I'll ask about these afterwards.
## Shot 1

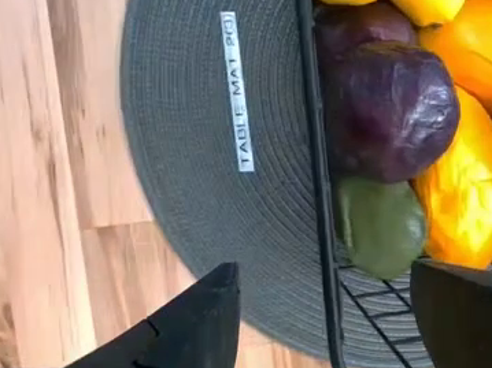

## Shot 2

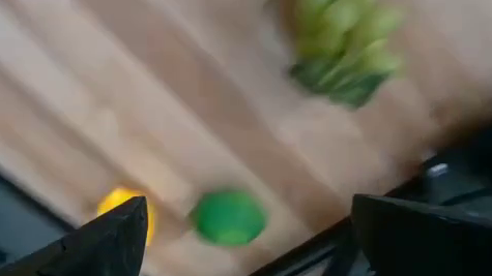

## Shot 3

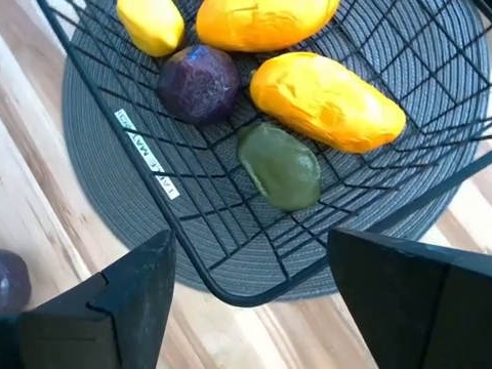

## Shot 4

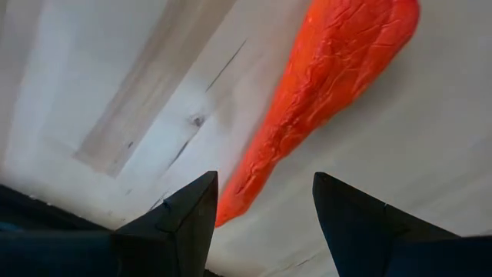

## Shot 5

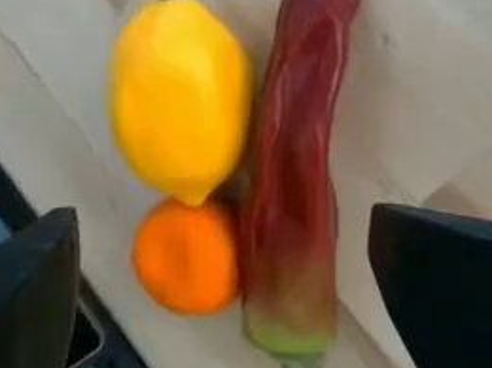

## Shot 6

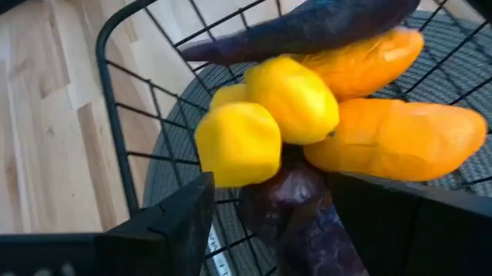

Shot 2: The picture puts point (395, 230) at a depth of 8.6 cm.
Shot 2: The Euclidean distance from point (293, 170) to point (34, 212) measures 26.8 cm.
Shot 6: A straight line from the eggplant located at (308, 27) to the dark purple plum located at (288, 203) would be 11.0 cm long.
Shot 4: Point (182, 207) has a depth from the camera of 7.1 cm.
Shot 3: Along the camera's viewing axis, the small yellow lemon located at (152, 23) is 26.6 cm out.
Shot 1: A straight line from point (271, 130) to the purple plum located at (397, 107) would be 10.5 cm long.
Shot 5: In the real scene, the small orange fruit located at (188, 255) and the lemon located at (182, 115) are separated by 5.2 cm, point to point.
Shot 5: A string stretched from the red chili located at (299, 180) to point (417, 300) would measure 9.0 cm.
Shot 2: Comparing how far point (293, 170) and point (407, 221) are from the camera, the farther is point (293, 170).
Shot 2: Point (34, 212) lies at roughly 32.8 cm from the camera.
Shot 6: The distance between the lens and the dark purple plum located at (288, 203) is 15.7 cm.
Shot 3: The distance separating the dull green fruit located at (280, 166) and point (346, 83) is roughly 7.4 cm.
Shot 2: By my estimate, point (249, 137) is 29.5 cm from the camera.
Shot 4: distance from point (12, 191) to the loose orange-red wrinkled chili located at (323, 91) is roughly 19.1 cm
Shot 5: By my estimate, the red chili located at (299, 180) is 18.4 cm from the camera.
